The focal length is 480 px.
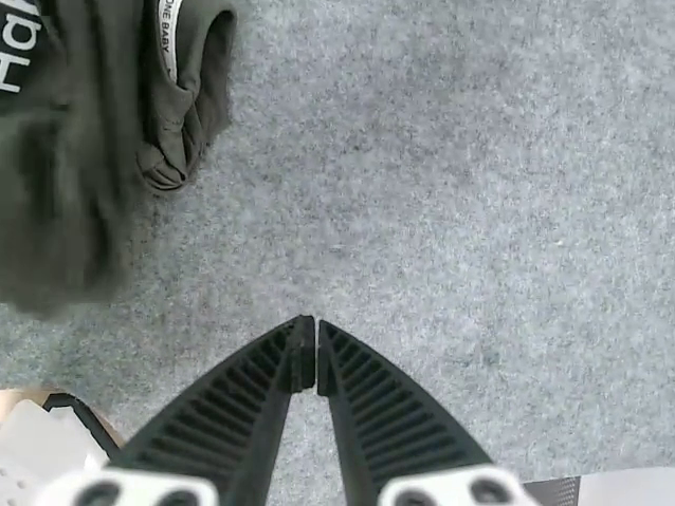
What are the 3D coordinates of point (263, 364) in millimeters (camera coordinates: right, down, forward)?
(-17, 27, 113)

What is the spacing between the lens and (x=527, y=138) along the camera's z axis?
1.010 ft

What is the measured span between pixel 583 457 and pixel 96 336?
0.359 metres

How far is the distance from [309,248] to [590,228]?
204mm

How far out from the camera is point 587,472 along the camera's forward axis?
373 millimetres

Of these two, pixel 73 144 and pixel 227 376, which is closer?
pixel 227 376

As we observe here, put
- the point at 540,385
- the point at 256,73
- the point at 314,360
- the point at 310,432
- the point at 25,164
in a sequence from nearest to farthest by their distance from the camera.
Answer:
the point at 314,360 < the point at 25,164 < the point at 256,73 < the point at 310,432 < the point at 540,385

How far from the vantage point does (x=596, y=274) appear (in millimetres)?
343

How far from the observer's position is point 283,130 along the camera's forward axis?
264 millimetres

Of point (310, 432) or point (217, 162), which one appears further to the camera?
point (310, 432)

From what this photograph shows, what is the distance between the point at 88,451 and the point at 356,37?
0.879ft

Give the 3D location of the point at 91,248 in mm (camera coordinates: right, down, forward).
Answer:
(-125, -2, 246)

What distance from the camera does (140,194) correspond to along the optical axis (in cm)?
25.0

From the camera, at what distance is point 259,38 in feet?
0.830

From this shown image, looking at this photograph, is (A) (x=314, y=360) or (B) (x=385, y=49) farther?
(B) (x=385, y=49)

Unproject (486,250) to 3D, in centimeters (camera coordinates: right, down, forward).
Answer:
(9.8, -0.1, 31.4)

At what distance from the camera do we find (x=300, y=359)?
12.3cm

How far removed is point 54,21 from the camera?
0.699ft

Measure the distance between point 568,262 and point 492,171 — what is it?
0.092 m

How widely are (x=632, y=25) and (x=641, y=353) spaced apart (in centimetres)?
24.1

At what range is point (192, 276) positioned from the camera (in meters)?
0.265

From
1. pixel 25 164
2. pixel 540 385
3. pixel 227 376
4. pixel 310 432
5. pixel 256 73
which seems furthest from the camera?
pixel 540 385

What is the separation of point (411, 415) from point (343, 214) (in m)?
0.196
